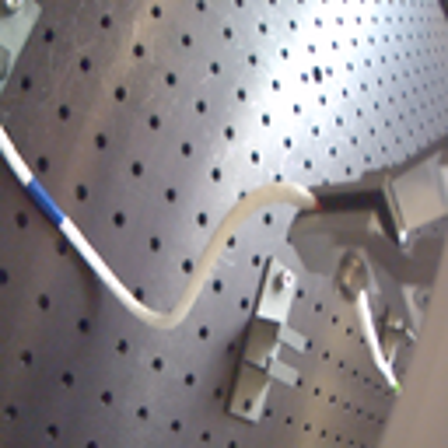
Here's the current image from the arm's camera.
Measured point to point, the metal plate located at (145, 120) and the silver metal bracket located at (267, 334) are 5.4 inches apart.
